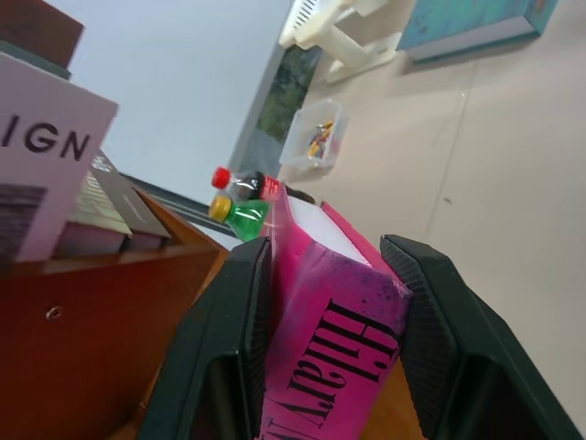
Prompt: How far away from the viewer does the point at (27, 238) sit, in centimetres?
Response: 13.2

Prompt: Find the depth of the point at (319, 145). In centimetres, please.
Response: 60.3

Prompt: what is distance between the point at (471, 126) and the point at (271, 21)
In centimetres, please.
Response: 63.7

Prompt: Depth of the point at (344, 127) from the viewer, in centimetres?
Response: 56.6

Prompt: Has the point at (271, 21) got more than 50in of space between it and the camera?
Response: nope

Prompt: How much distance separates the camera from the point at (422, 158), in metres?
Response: 0.402

